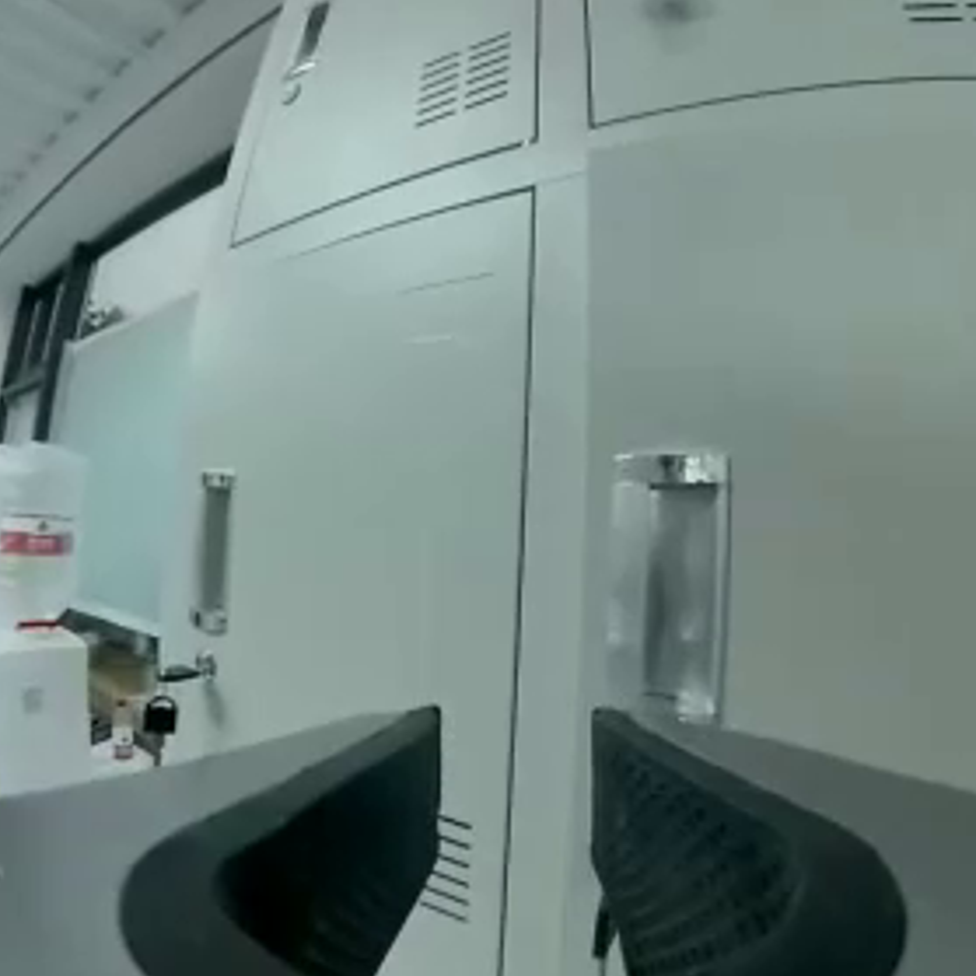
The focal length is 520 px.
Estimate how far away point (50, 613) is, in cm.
125.9
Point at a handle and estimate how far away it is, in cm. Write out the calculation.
Pixel: (669, 501)
Endpoints: (615, 583), (727, 586)
Span in the image = √((727 − 615)² + (586 − 583)²) = 112 px
True span ≈ 4.7 cm
Distance = focal length × true span ÷ span in the image = 520 × 4.7 ÷ 112 = 21.8 cm
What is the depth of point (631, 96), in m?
0.25
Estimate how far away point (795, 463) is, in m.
0.20
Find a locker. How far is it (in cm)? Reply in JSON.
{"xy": [397, 71], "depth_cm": 33.2}
